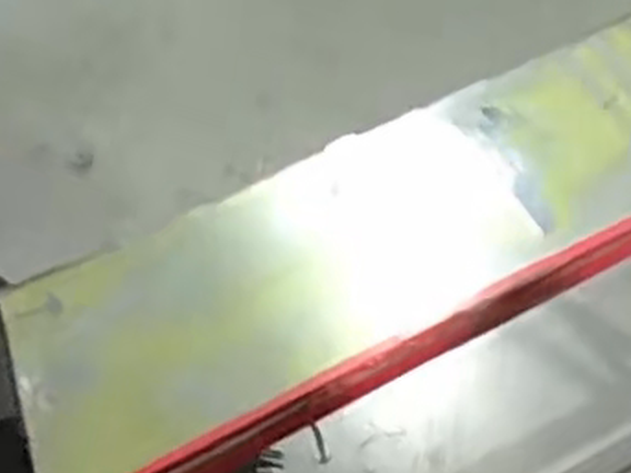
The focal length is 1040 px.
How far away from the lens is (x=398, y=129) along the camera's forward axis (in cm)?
78.1

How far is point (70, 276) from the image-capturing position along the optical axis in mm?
730

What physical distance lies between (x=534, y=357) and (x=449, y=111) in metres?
0.858

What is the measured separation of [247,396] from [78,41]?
5.045ft

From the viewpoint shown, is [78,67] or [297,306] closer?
[297,306]

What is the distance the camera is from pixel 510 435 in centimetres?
156.2

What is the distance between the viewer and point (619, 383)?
5.217ft

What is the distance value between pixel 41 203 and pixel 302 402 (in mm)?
1066

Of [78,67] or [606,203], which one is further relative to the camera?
[78,67]

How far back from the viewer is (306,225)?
75.3 cm

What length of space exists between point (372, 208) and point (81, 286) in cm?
20.8

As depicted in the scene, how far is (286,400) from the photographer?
2.091 feet

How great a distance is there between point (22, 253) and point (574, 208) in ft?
3.704

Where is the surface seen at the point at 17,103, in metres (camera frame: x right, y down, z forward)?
(-0.550, -0.244, 2.021)

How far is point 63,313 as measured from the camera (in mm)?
708

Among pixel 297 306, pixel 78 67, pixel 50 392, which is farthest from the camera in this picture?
pixel 78 67

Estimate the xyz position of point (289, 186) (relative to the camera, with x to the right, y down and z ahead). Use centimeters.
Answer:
(-1.8, -3.6, 76.5)

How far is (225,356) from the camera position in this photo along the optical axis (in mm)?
700

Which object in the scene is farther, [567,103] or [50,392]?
[567,103]

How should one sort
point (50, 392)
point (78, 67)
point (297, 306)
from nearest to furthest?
point (50, 392)
point (297, 306)
point (78, 67)

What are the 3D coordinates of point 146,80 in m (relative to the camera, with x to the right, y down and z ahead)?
(-0.334, -0.311, 2.147)

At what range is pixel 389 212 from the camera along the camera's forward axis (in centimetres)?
74.7

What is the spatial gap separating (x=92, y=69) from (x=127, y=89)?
7.6 cm
